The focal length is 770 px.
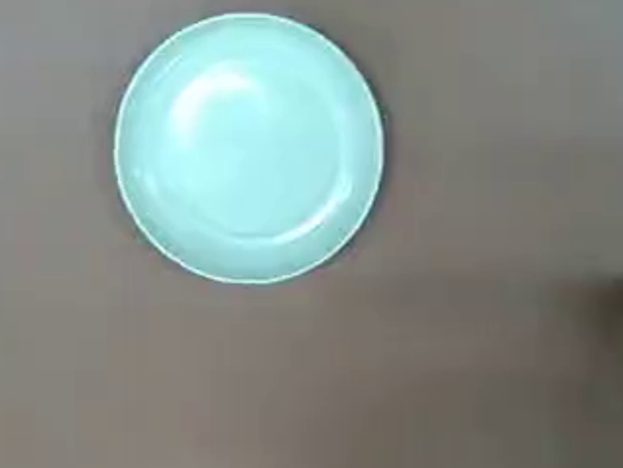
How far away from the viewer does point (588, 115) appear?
597 mm

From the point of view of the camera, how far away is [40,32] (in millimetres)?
577

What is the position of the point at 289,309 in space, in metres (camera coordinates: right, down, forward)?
(-0.018, 0.062, 0.619)

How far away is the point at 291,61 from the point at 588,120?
0.751 ft

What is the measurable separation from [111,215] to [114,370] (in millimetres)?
132

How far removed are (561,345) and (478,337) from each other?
0.221 ft

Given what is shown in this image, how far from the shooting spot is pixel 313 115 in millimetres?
584

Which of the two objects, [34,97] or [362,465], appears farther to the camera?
[362,465]

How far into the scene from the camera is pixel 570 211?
61.0 cm

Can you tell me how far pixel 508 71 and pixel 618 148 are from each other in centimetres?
10.4

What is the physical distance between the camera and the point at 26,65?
58.1cm

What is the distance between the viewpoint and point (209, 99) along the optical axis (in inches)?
22.85

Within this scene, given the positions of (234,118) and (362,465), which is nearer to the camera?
(234,118)

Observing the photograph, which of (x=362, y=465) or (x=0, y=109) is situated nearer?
(x=0, y=109)

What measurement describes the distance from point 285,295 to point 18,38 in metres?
0.29

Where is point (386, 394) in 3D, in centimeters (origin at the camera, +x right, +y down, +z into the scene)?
(6.1, 13.4, 63.4)

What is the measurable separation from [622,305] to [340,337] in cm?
22.6

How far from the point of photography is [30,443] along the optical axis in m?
0.64

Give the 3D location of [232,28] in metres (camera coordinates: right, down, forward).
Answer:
(-0.058, -0.149, 0.565)

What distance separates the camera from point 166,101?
0.58m

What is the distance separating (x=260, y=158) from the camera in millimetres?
590
